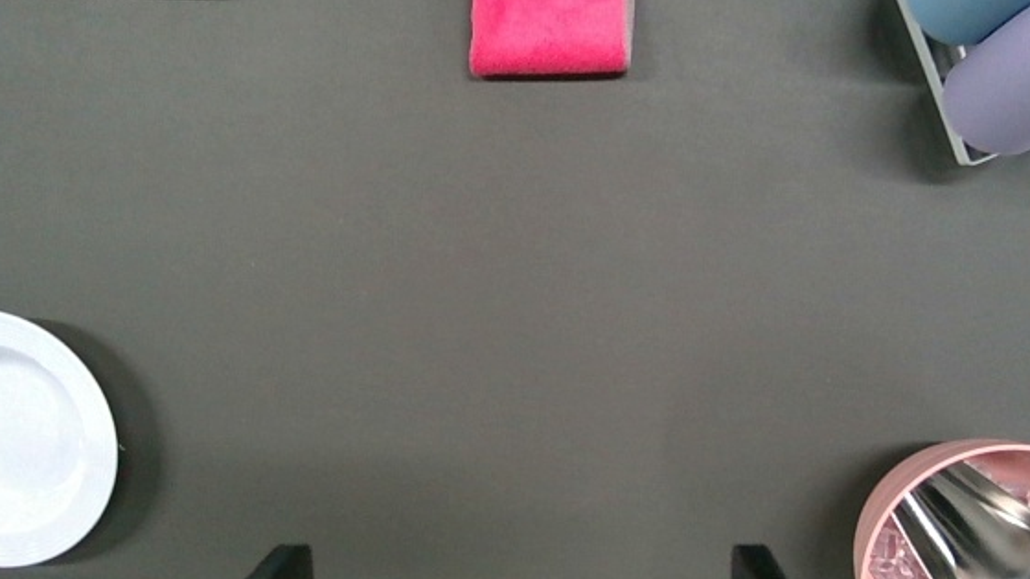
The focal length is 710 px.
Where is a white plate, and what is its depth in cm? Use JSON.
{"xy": [37, 418], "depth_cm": 60.2}
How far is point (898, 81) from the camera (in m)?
0.533
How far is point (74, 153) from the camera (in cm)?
58.0
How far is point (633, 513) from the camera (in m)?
0.593
